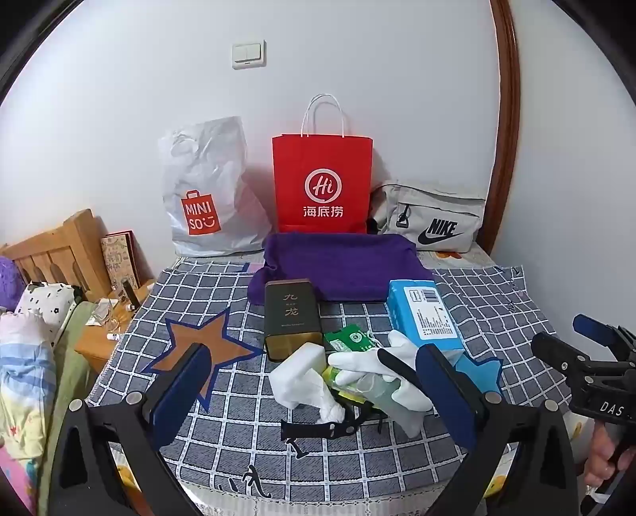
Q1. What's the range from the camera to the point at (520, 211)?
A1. 56.6cm

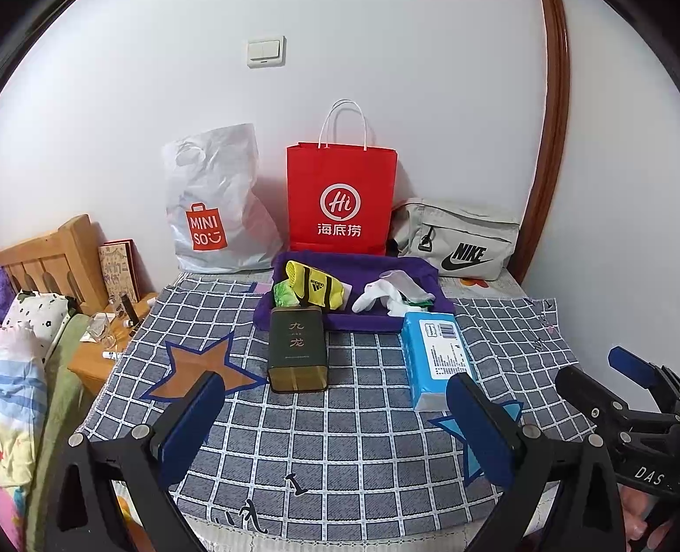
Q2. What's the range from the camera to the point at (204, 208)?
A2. 46.3cm

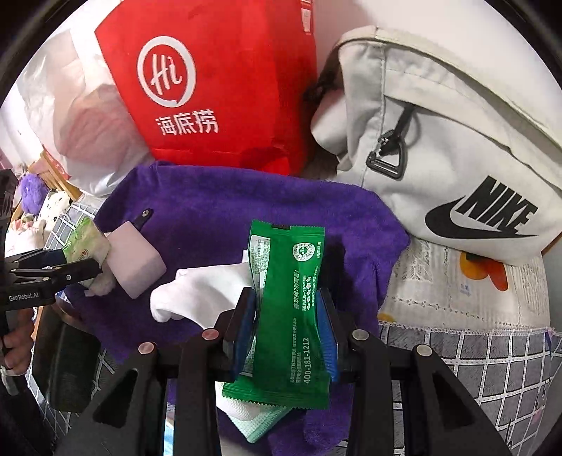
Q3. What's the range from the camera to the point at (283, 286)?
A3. 12.5cm

